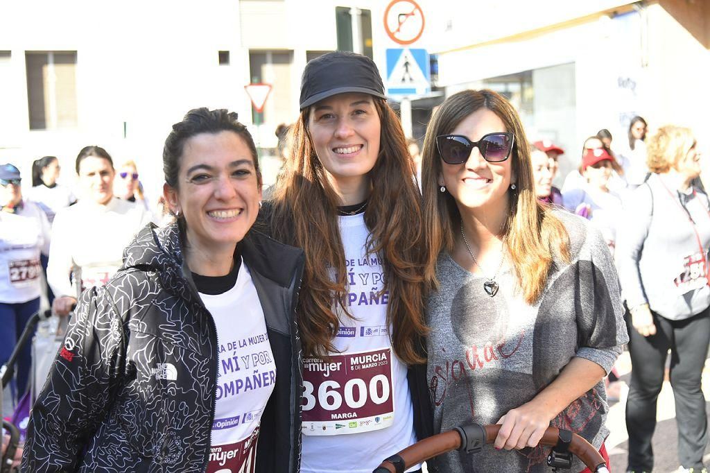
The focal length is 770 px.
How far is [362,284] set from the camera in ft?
9.02

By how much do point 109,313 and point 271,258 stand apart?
0.61 metres

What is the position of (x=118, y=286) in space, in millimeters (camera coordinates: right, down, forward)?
(-676, 144, 2199)

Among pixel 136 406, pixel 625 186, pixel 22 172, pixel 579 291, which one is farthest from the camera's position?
pixel 22 172

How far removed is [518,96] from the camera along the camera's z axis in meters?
14.3

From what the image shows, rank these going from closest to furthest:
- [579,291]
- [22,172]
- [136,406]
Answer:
[136,406] → [579,291] → [22,172]

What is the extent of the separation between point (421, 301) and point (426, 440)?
1.96 ft

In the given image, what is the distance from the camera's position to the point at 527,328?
99.9 inches

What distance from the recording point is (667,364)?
22.7ft

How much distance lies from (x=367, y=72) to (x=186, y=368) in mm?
1245

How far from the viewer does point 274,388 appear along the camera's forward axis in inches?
97.5

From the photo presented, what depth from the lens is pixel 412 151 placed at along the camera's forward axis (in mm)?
9250

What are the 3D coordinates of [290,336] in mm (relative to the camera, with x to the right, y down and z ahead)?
(-208, 325, 2490)

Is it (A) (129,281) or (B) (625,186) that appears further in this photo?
(B) (625,186)

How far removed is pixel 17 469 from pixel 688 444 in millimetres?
3916

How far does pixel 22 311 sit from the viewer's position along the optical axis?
6.92m

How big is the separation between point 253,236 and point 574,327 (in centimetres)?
113

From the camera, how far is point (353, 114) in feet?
9.16

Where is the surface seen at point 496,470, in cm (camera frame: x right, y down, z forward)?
(47, 77, 254)

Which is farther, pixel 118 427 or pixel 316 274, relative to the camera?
pixel 316 274

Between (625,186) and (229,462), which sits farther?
(625,186)

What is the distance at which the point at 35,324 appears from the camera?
4.85 m

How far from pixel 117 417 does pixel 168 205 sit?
0.70 meters
